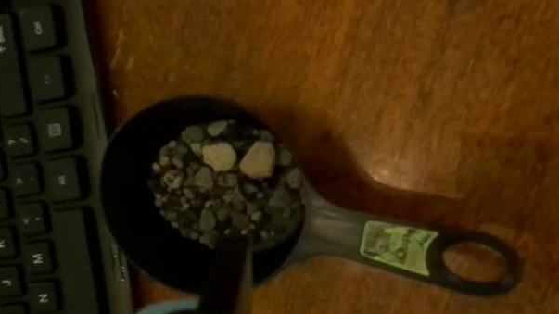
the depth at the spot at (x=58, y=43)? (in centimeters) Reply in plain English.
Estimated at 32.7 centimetres.
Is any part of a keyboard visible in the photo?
Yes, at the left side.
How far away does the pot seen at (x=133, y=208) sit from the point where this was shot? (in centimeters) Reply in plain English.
The camera is 30.5 centimetres from the pot seen at (x=133, y=208).
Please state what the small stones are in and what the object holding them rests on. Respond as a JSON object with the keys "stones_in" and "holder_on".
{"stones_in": "black scoop", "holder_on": "wooden surface"}
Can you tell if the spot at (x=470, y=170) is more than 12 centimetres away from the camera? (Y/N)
Y
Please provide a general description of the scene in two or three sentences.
A dark, round scoop with a handle lies on a brown wooden surface and contains many small grey stones along with two larger, paler ones. The handle bears a yellow-green label and ends in a loop with a hole. Part of a black keyboard is visible along the left side, and a dark, blurred object, probably part of the gripper, extends in from the bottom edge.
